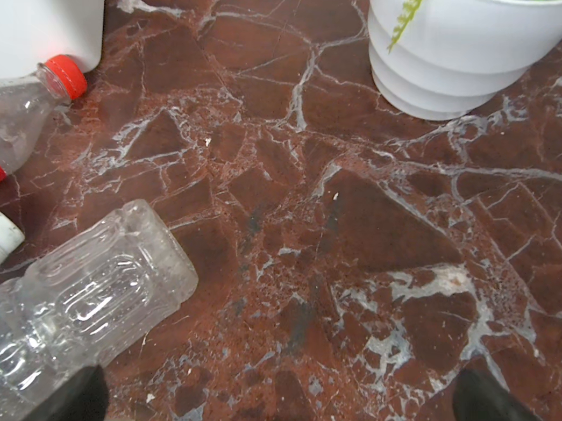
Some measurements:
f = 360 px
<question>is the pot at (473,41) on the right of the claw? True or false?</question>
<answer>True.</answer>
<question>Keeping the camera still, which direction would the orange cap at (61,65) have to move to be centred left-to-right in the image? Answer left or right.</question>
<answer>right</answer>
